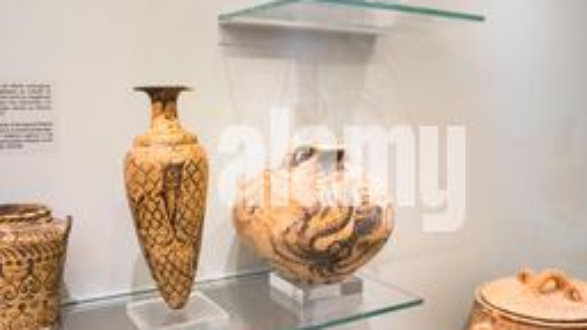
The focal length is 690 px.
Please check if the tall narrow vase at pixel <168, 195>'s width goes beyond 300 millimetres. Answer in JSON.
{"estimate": false}

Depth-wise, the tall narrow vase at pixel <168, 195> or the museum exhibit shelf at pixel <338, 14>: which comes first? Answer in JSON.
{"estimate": "tall narrow vase"}

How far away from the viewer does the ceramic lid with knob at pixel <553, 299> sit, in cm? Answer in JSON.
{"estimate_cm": 123.3}

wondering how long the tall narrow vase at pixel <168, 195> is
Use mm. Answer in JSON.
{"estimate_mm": 298}

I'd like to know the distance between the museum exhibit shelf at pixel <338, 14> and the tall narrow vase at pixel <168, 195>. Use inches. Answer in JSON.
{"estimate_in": 17.0}

